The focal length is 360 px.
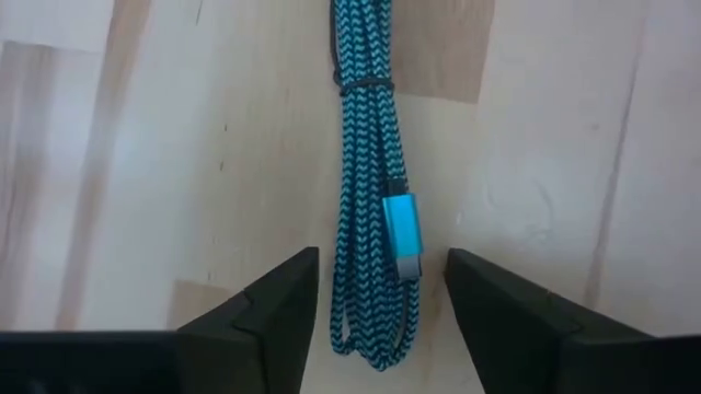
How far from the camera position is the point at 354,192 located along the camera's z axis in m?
0.100

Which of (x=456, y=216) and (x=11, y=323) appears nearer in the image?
(x=456, y=216)

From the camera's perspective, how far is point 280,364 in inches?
2.71

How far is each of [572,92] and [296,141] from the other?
86 mm

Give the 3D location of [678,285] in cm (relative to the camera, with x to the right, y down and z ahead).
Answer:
(9.3, 2.4, 10.0)

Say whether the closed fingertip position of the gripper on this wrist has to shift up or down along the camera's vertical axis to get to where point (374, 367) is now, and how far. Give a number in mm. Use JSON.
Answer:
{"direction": "down", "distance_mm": 29}

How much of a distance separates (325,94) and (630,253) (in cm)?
10.3

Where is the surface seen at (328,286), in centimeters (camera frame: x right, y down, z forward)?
(-0.8, 2.7, 11.4)

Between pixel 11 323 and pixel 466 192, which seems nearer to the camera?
pixel 466 192

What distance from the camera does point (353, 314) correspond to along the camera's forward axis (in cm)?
10.2

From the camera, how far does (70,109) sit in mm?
130

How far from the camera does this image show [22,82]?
133 mm

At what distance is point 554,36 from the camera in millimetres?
108

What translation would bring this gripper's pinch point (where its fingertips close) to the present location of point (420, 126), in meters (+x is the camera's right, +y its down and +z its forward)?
(0.011, -0.042, 0.003)

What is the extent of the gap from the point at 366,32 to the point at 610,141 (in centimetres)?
7.9

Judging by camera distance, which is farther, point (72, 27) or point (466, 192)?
point (72, 27)

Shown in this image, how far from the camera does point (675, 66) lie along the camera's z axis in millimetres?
103

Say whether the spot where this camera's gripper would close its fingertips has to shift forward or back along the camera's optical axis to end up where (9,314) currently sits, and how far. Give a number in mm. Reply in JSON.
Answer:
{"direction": "forward", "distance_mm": 21}

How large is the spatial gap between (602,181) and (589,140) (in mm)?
13

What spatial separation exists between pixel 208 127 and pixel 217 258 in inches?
1.77

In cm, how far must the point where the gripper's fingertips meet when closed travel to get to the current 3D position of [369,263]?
1.3

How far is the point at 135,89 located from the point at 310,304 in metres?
0.101

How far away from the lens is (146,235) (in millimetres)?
124

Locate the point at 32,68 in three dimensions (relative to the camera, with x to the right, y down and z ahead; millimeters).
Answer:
(-121, -50, 133)

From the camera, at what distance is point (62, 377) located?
37 mm
